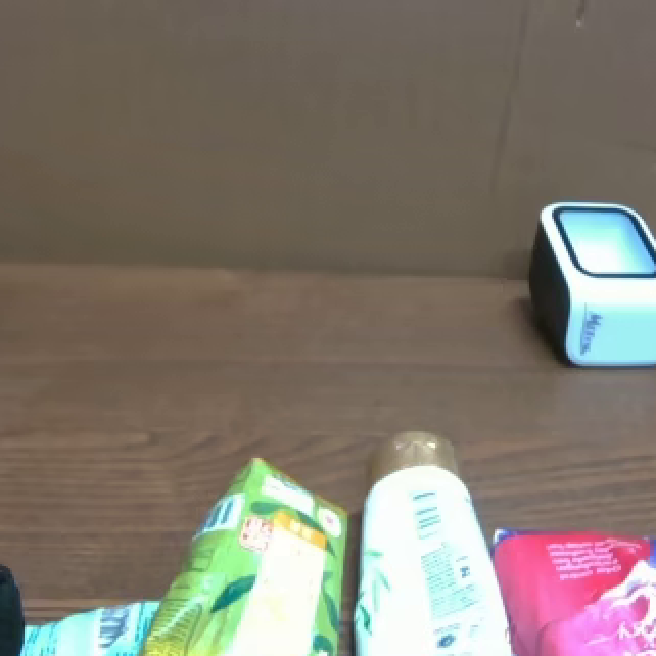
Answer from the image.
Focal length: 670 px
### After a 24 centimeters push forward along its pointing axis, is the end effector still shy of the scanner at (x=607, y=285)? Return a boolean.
True

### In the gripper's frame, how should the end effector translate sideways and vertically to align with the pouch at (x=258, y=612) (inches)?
Go 1.4 inches to the left and 4.4 inches down.

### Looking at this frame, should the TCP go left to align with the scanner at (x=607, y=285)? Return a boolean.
False

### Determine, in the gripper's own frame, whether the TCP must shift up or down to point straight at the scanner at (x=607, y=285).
Move down.

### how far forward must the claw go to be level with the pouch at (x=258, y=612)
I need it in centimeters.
10.6 centimeters from the fingertips.

